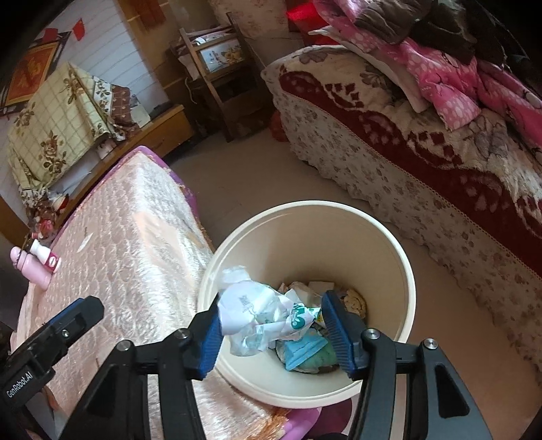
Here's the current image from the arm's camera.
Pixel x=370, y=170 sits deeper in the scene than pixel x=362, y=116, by 12cm.
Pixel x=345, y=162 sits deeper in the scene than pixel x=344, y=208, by 33cm.
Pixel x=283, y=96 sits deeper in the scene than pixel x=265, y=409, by 45cm.
